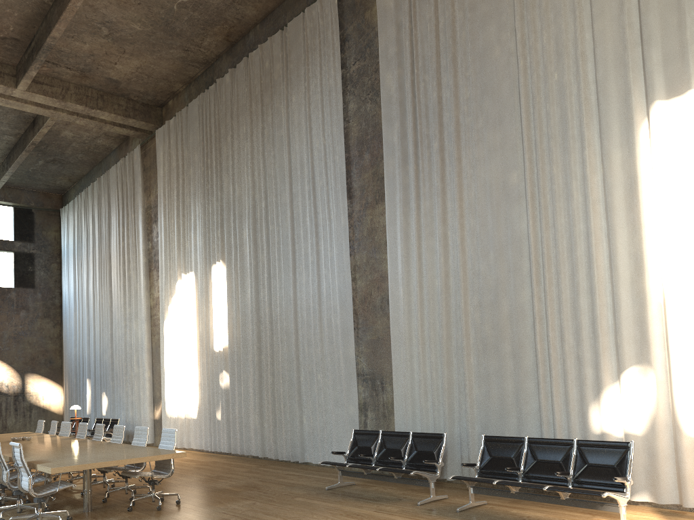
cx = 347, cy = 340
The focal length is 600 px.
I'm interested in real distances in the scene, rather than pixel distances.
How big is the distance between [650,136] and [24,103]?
14531 mm

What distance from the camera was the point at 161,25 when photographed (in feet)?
41.9

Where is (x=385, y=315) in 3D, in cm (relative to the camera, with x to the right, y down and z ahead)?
(64, -42, 985)

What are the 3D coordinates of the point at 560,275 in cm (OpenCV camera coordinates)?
(262, -80, 732)

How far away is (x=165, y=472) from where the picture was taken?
8016 mm

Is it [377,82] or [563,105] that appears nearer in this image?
[563,105]

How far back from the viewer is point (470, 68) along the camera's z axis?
8.43 metres

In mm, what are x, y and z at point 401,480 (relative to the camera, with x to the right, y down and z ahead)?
(724, 1858, 7900)

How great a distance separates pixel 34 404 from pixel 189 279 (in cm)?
1157

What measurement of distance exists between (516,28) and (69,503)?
29.3ft

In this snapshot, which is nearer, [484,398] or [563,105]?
[563,105]

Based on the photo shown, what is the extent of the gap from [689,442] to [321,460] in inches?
244

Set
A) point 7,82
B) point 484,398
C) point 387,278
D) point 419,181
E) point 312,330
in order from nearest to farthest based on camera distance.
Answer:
point 484,398 → point 419,181 → point 387,278 → point 312,330 → point 7,82

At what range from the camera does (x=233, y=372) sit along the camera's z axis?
13.2m

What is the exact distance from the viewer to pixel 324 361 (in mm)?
10797

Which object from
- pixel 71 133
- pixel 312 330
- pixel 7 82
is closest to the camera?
pixel 312 330

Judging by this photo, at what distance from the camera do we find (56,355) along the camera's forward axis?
75.6 ft

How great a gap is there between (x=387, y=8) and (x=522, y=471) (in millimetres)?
7605

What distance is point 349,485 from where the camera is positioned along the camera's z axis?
8.97 m

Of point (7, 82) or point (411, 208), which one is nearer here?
point (411, 208)

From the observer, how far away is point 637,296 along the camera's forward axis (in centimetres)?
665

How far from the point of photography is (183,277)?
49.1 ft

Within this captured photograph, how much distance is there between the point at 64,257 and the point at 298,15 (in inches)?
594
